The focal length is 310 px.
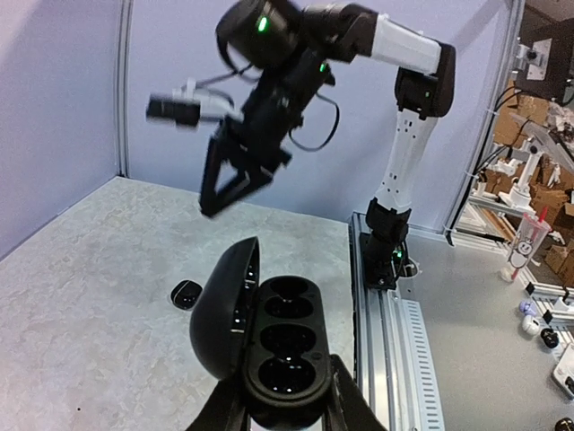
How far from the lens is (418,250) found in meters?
0.729

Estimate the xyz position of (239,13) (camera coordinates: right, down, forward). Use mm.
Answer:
(-41, -177, 234)

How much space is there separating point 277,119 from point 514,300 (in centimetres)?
71.3

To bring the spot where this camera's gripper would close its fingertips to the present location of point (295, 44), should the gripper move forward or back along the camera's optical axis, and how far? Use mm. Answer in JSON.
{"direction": "forward", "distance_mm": 167}

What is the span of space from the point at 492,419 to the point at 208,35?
1005mm

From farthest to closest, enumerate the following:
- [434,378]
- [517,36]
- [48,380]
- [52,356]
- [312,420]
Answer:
[517,36]
[434,378]
[52,356]
[48,380]
[312,420]

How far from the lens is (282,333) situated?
0.282 ft

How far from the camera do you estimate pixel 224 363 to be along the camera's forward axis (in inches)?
2.59

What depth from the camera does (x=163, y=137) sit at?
0.836 meters

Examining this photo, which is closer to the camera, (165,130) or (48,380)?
(48,380)

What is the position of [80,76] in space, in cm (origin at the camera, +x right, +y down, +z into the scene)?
(-51.4, -33.8, 60.0)

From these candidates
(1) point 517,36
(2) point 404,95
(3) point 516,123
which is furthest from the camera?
(3) point 516,123

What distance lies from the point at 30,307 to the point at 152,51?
0.704 meters

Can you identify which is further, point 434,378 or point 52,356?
point 434,378

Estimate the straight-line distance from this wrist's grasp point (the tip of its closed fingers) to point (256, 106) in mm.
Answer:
250

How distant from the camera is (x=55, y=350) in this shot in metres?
0.328

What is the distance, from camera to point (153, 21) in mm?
683

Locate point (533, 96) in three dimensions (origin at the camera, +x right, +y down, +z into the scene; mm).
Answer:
(609, -281, 540)

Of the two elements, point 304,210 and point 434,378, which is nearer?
point 434,378

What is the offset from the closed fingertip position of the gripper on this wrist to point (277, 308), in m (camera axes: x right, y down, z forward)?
(-0.003, -0.021, 0.005)

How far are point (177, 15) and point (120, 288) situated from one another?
27.07 inches

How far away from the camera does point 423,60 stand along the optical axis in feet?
1.247

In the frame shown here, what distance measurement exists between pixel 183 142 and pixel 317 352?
847 mm

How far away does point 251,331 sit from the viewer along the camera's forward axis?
8.3 cm

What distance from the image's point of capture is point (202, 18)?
66.8 centimetres

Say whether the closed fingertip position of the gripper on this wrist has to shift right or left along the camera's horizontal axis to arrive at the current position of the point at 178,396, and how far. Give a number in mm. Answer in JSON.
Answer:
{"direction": "left", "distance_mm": 138}

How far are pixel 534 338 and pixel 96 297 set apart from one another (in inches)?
34.40
